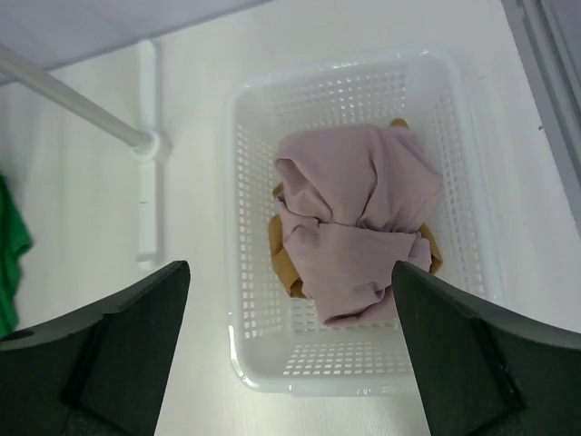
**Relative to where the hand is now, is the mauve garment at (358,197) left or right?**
Right

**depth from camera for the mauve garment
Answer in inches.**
13.4 inches

